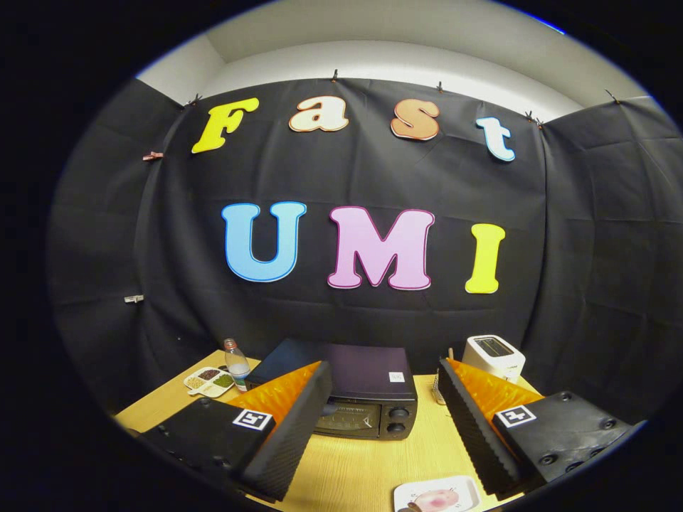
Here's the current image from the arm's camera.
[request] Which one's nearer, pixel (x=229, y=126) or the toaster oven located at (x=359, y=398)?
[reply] toaster oven located at (x=359, y=398)
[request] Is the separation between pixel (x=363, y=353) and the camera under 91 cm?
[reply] Yes.
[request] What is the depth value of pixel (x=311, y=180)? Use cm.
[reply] 81.3
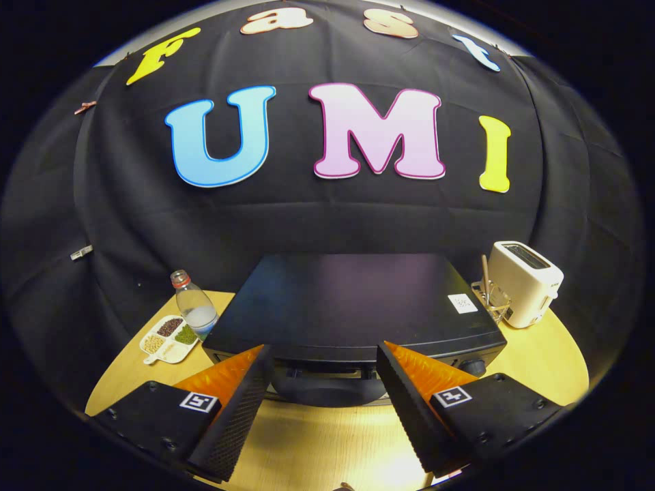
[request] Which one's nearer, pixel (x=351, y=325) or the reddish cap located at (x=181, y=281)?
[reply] pixel (x=351, y=325)
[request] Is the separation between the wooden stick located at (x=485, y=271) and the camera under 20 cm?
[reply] No.
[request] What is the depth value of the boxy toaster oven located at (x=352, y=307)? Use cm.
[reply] 23.2
